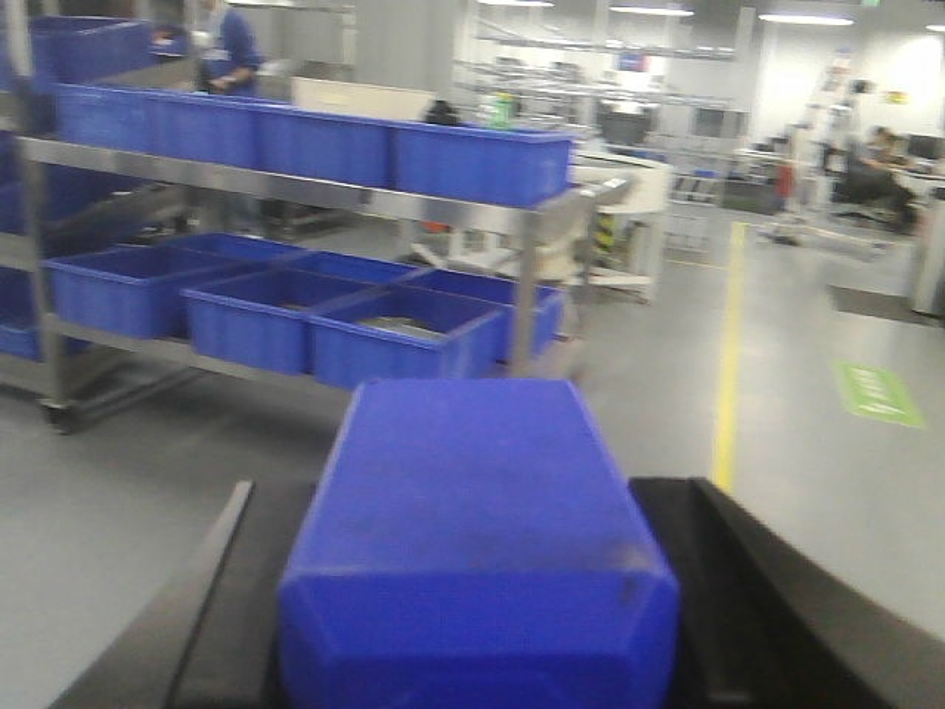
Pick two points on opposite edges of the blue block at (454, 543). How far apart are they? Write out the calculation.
Physical span ≈ 4.1 cm
Opposite edges: (294, 543), (657, 543)
Apparent span = 657 - 294 = 363 px
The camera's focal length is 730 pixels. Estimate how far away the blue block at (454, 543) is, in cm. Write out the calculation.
Distance from the camera = focal length * physical span / apparent span = 730 * 4.1 / 363 = 8.2 cm
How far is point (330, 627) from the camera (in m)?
0.075
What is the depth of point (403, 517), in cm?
8.8
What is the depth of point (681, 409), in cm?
296.9
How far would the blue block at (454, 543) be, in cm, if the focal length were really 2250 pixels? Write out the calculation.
Distance from the camera = focal length * physical span / apparent span = 2250 * 4.1 / 363 = 25.4 cm
